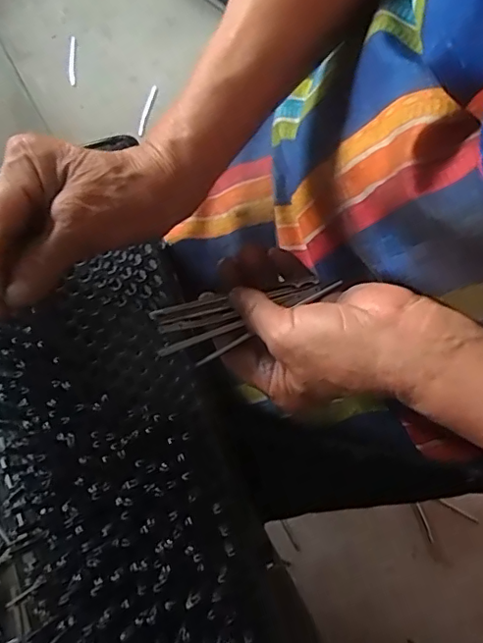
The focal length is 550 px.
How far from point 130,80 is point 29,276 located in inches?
36.25

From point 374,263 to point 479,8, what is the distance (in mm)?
145

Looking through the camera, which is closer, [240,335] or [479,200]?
[479,200]

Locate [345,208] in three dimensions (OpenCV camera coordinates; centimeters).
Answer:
(6.1, -6.7, 32.7)

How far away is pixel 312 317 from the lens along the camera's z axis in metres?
0.291

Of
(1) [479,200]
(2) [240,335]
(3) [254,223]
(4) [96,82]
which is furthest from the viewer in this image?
(4) [96,82]

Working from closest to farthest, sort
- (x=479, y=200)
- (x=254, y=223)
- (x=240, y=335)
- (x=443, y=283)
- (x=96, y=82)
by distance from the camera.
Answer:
(x=479, y=200) → (x=443, y=283) → (x=240, y=335) → (x=254, y=223) → (x=96, y=82)

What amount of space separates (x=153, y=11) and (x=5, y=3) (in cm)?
28.9

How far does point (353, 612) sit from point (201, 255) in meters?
0.705

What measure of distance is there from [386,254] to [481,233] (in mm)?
64

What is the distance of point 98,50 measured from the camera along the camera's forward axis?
1.087 metres

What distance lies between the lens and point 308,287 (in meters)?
0.346

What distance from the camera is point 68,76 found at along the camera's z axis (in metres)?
1.068

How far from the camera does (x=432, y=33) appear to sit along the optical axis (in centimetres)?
21.7

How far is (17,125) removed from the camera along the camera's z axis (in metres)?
0.503

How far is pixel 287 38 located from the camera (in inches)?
11.93

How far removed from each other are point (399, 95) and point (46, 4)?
107.6cm

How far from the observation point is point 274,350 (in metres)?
0.300

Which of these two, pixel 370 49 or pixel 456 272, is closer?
pixel 456 272

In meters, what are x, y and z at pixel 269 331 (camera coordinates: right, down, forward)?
(0.015, 0.005, 0.300)

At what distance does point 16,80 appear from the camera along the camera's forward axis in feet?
1.622

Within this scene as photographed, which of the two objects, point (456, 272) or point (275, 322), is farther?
point (275, 322)

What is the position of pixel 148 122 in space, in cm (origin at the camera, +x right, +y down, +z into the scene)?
(-18.0, -38.6, 106.7)
